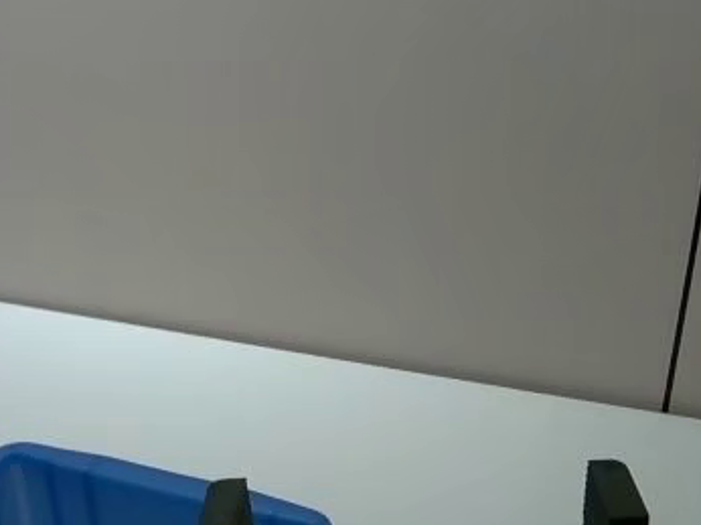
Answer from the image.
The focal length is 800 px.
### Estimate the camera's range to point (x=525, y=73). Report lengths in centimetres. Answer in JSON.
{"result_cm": 51.2}

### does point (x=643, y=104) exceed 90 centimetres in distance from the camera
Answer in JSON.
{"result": false}

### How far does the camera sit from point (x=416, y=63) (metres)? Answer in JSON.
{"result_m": 0.537}

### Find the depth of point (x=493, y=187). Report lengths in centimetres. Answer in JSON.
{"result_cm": 54.5}

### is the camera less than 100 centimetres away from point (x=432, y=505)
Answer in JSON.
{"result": true}

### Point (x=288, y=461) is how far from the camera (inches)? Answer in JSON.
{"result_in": 19.9}

